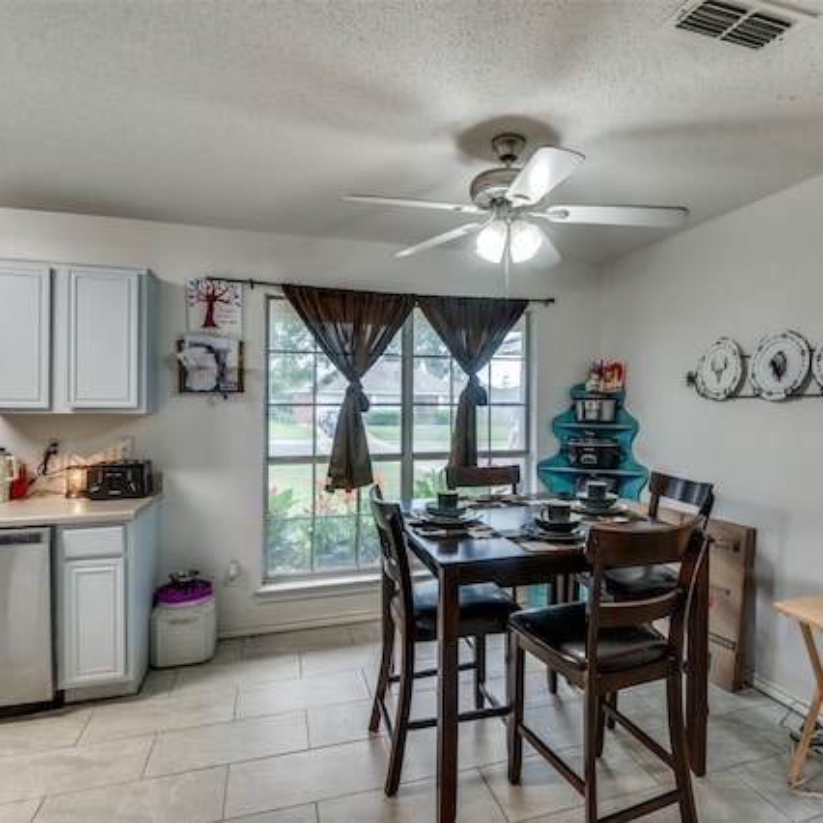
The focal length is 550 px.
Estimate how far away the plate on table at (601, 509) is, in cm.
255.9
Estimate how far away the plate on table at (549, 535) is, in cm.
215.3
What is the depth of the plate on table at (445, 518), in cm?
238.3
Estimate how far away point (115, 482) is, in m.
3.01
